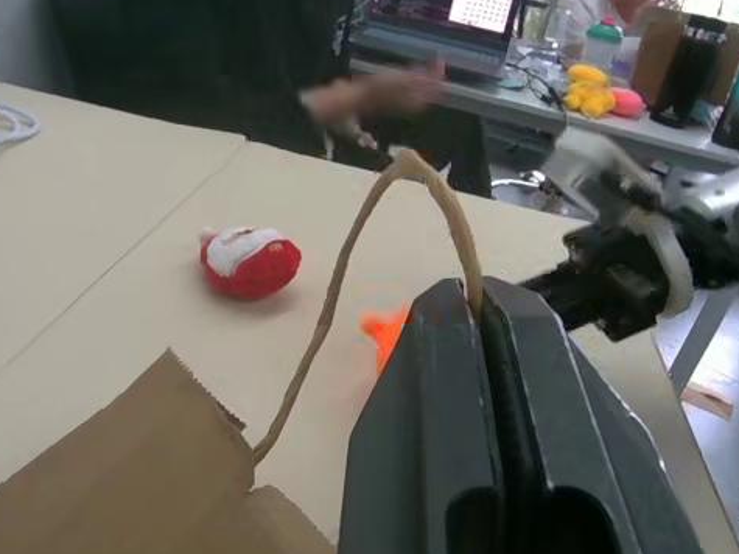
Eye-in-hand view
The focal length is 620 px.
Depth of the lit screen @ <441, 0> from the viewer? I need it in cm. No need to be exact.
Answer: 119 cm, roughly.
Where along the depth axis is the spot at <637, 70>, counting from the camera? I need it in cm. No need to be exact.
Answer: Its depth is about 114 cm.
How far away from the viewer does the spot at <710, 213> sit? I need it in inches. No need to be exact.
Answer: Looks like 12 in.
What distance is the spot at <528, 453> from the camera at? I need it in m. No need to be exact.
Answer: About 0.06 m from the camera.
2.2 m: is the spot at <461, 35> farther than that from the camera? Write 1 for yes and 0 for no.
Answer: 0
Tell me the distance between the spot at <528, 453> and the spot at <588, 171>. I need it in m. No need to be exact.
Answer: approx 0.28 m
